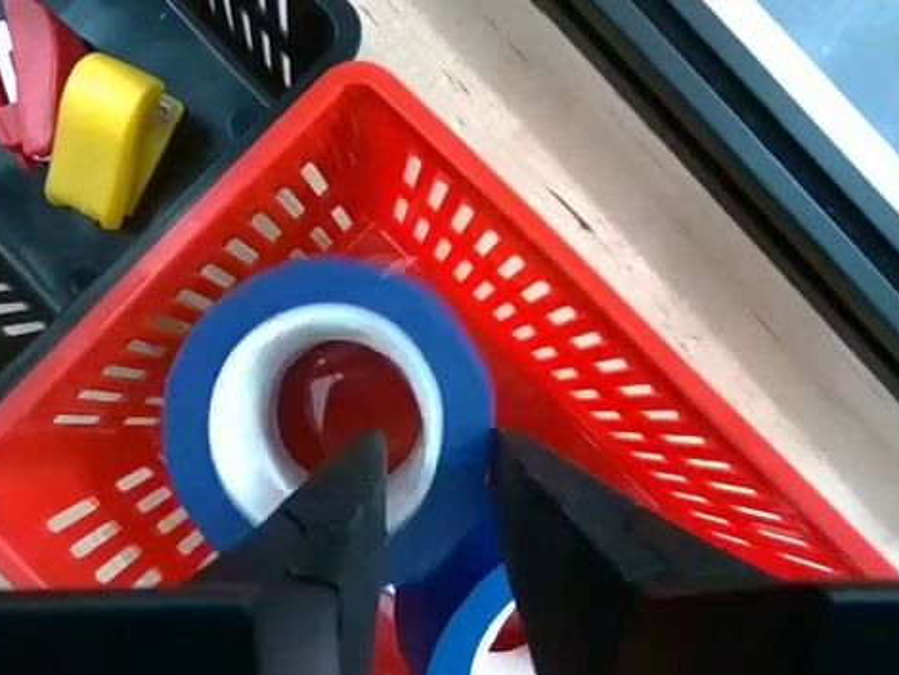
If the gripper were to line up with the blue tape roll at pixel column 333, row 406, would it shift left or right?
left
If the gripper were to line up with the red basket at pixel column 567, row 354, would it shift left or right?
right
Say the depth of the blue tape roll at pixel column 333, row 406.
161 millimetres
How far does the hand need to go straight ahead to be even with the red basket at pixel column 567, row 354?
33 millimetres
